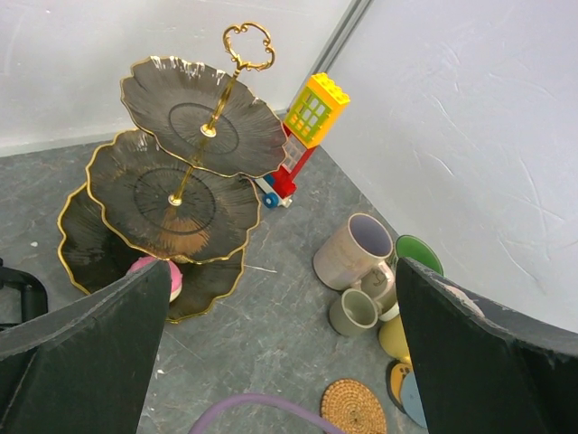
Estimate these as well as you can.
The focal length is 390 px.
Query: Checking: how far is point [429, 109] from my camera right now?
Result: Around 792 mm
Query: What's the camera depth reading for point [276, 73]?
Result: Around 851 mm
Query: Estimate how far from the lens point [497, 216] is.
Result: Around 761 mm
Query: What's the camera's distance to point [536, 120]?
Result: Around 673 mm
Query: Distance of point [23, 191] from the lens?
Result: Around 521 mm
